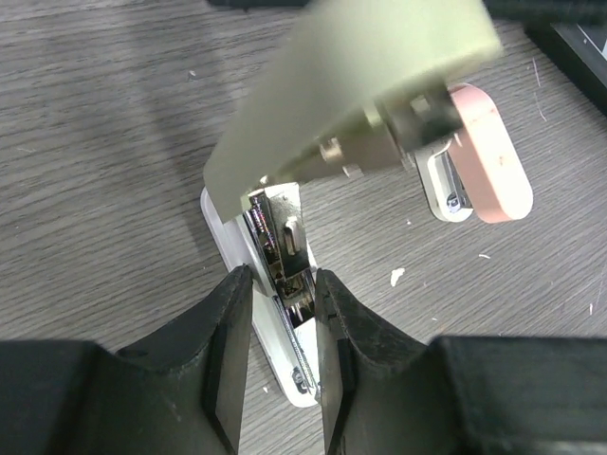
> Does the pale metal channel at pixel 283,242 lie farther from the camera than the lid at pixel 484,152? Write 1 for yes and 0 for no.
0
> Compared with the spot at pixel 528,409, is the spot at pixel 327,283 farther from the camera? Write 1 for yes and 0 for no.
1
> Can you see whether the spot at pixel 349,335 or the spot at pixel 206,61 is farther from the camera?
the spot at pixel 206,61
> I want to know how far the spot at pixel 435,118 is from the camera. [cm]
approx. 7.1cm
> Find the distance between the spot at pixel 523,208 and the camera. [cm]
approx. 18.3cm
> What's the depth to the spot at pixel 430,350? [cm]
approx. 3.4cm
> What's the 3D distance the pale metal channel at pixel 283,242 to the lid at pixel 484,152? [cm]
approx. 9.9cm
